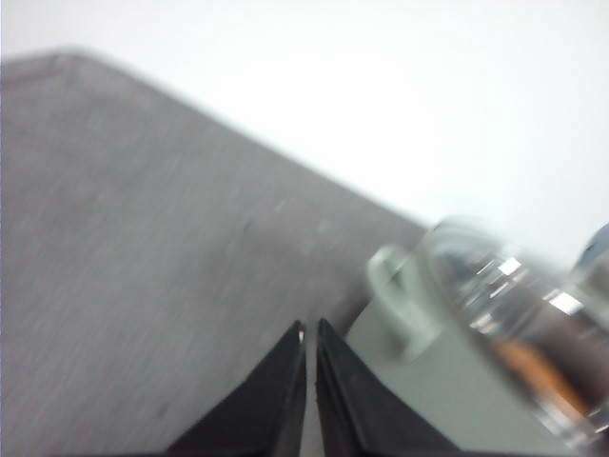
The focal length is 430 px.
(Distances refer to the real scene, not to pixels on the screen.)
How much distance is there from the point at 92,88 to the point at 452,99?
1.751 feet

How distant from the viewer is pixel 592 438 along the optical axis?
206mm

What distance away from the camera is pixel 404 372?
0.27 meters

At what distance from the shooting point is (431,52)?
662 mm

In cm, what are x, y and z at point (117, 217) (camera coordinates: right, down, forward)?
(-18.1, -0.9, 39.5)

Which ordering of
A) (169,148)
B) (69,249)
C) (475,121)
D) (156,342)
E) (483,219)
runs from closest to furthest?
1. (156,342)
2. (69,249)
3. (169,148)
4. (475,121)
5. (483,219)

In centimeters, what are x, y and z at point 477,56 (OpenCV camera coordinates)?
(24.3, -25.9, 65.7)

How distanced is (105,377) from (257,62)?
55.7cm

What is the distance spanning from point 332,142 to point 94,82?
0.37 m

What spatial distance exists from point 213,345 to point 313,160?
0.49 meters

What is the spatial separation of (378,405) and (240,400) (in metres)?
0.03

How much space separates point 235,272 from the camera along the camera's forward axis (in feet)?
1.35

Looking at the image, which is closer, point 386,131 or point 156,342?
point 156,342

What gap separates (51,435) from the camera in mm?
226

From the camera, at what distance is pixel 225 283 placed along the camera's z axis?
39.3cm

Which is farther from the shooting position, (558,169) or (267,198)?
(558,169)

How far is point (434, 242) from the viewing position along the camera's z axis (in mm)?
307

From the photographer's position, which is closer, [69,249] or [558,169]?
[69,249]

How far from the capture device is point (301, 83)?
703 mm

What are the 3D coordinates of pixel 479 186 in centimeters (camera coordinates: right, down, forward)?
(28.5, -7.3, 76.0)

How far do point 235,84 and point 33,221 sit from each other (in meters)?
0.45

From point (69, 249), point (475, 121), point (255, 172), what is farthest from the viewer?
point (475, 121)

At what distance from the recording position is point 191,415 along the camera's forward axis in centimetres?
27.3
